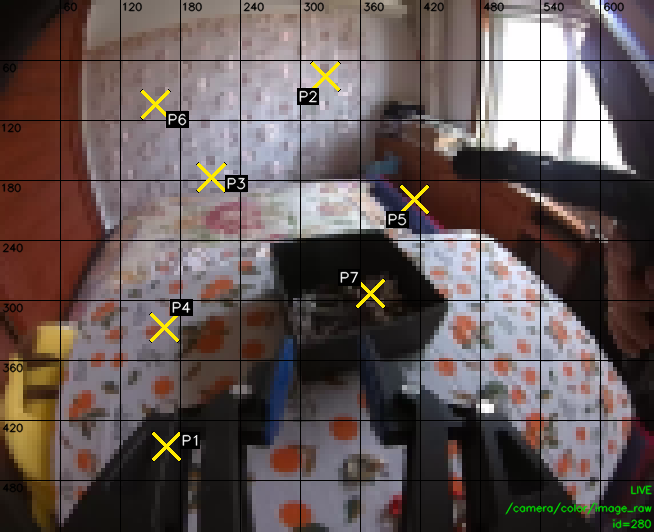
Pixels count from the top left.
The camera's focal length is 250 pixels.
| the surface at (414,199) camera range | 1.77 m. |
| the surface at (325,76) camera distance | 1.51 m. |
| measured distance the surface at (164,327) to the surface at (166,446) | 0.22 m. |
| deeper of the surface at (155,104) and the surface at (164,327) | The surface at (155,104). |
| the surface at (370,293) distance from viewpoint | 0.24 m. |
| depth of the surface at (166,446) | 0.05 m. |
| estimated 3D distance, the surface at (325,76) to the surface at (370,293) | 2.04 m. |
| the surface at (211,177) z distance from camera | 1.73 m. |
